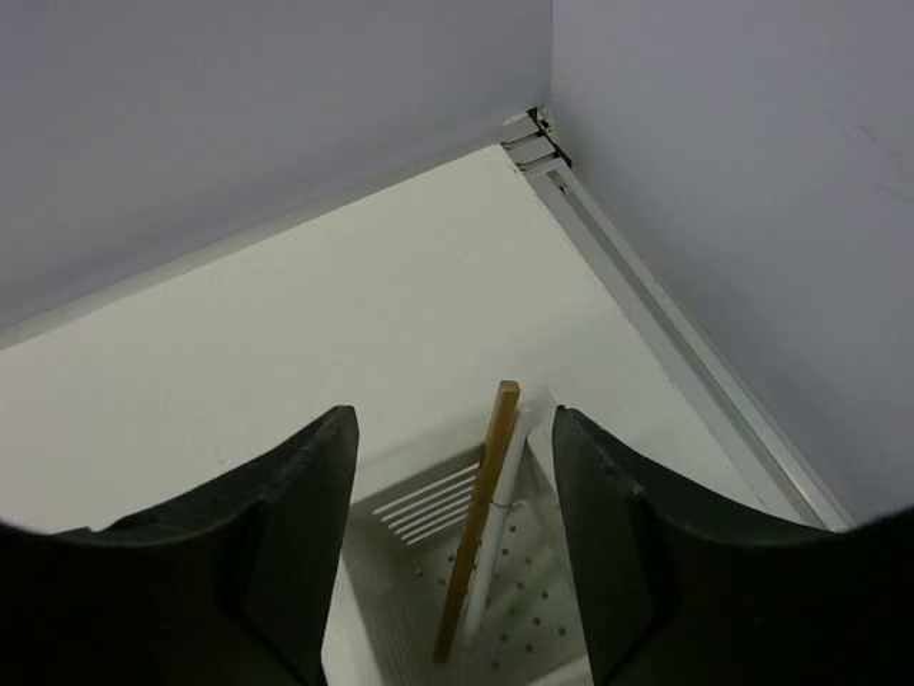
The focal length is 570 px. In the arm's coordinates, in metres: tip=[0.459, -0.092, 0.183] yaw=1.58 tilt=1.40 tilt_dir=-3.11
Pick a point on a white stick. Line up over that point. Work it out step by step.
White stick: pixel (490, 538)
Where the gripper would land: (473, 483)
Gap right in the image: about 0.005 m
Gap up in the image: about -0.015 m
Image right, in the arm's axes = (cos(yaw), sin(yaw)) = (cos(1.58), sin(1.58)) = (-0.009, 1.000)
Image up, in the arm's axes = (-sin(yaw), cos(yaw)) = (-1.000, -0.009)
Move = gap right * image right + gap up * image up = 0.005 * (-0.009, 1.000) + (-0.015) * (-1.000, -0.009) = (0.015, 0.005) m
New position = tip + move = (0.459, -0.092) + (0.015, 0.005) = (0.474, -0.087) m
Length of the move = sqrt(0.015^2 + 0.005^2) = 0.016 m
Already lined up (within 0.02 m)? 0.016 < 0.02, so yes
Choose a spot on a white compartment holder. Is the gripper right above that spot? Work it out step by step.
White compartment holder: pixel (416, 500)
Where the gripper would land: (473, 483)
Gap right in the image: about -0.024 m
Gap up in the image: about -0.001 m
Image right, in the arm's axes = (cos(yaw), sin(yaw)) = (cos(1.58), sin(1.58)) = (-0.009, 1.000)
Image up, in the arm's axes = (-sin(yaw), cos(yaw)) = (-1.000, -0.009)
Move = gap right * image right + gap up * image up = -0.024 * (-0.009, 1.000) + (-0.001) * (-1.000, -0.009) = (0.001, -0.024) m
New position = tip + move = (0.459, -0.092) + (0.001, -0.024) = (0.460, -0.116) m
Length of the move = sqrt(0.001^2 + (-0.024)^2) = 0.024 m
Lined up (within 0.02 m)? 0.024 >= 0.02, so no
